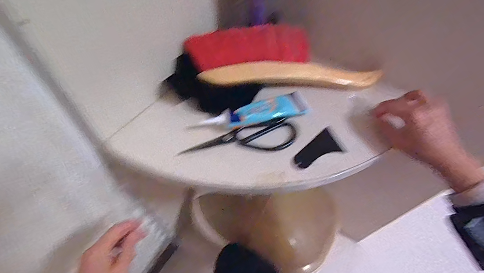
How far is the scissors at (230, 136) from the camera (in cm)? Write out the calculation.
Opposite edges: (178, 155), (295, 126)
Real size parallel to the image plane ≈ 19.8 cm
Size in the image = √((295 − 178)² + (155 − 126)²) = 121 px
Focal length ≈ 240 px
Distance = focal length × real size ÷ size in the image = 240 × 19.8 ÷ 121 = 39.3 cm
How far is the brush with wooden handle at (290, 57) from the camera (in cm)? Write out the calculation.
Opposite edges: (194, 64), (381, 71)
Real size parallel to the image plane ≈ 34.9 cm
Size in the image = √((381 − 194)² + (71 − 64)²) = 187 px
Distance = focal length × real size ÷ size in the image = 240 × 34.9 ÷ 187 = 44.8 cm
